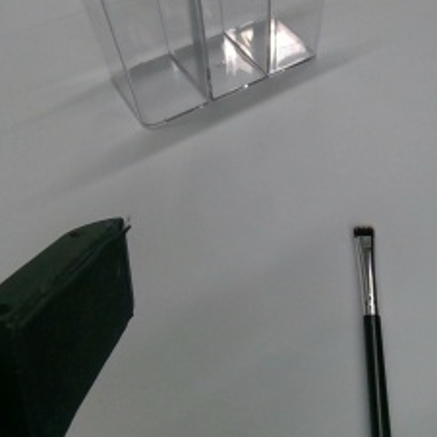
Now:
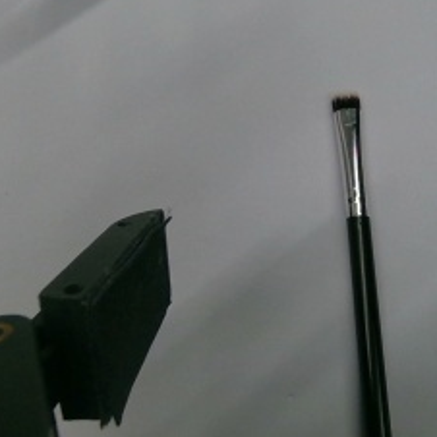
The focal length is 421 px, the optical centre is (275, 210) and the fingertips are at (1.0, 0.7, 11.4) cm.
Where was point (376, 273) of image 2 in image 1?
[387, 366]
